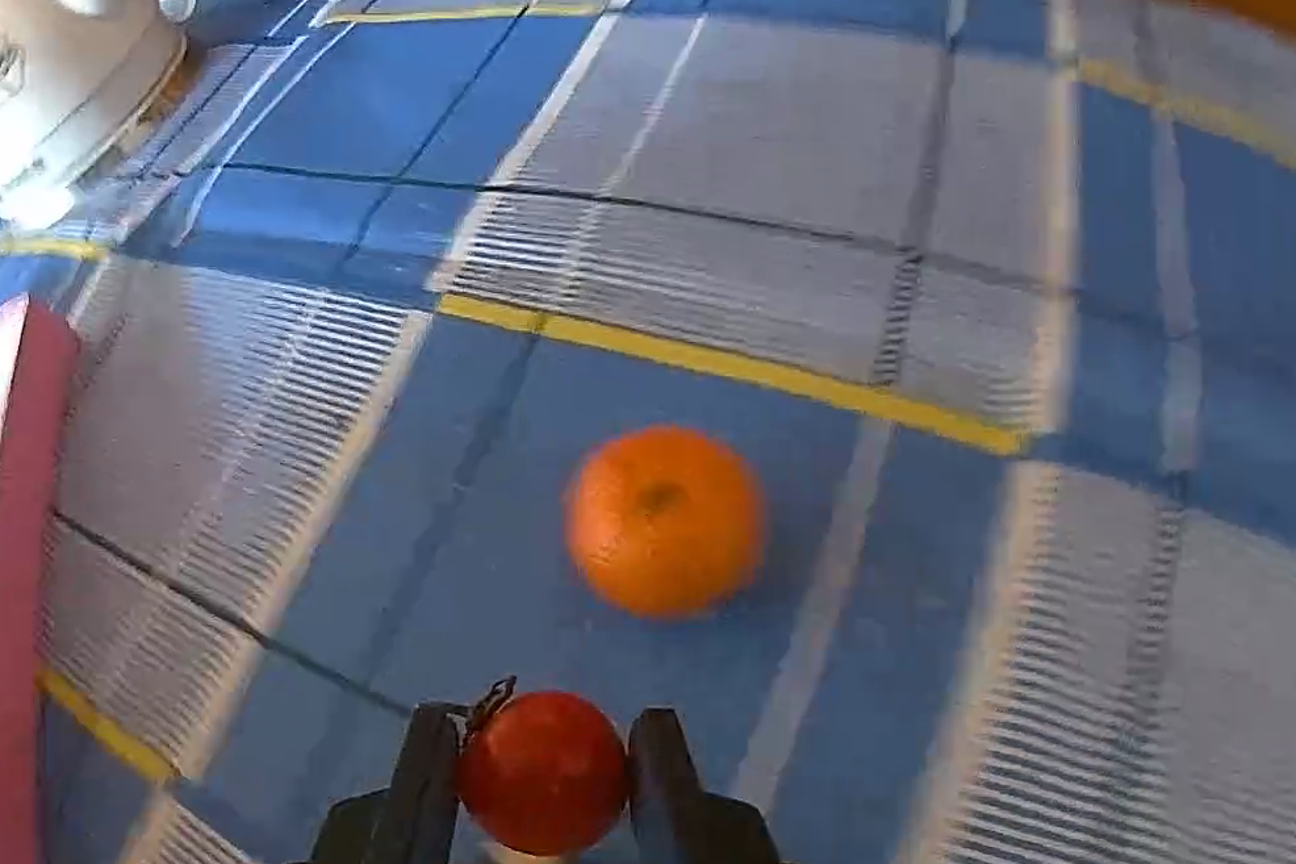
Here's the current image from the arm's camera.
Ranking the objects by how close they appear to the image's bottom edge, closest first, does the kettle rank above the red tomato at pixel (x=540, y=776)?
no
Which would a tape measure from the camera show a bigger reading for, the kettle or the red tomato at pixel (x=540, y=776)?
the kettle
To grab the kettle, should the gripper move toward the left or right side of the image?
left
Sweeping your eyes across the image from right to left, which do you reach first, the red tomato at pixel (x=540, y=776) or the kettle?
the red tomato
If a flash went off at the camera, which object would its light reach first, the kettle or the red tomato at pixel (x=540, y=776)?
the red tomato
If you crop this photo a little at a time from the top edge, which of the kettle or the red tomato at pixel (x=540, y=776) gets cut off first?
the kettle
